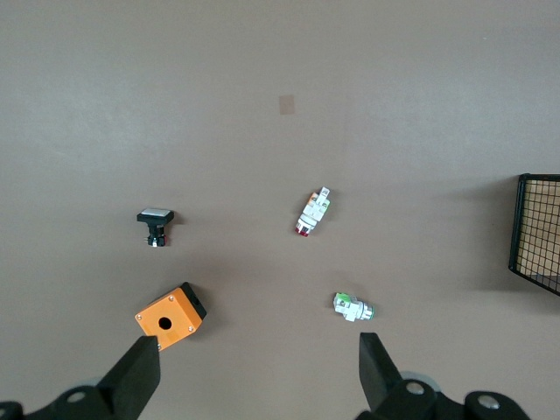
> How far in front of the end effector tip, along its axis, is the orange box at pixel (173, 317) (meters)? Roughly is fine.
Approximately 0.36 m
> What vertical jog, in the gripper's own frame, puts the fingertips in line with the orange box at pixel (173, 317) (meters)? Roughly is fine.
Down 0.13 m
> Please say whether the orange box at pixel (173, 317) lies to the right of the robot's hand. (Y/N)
N
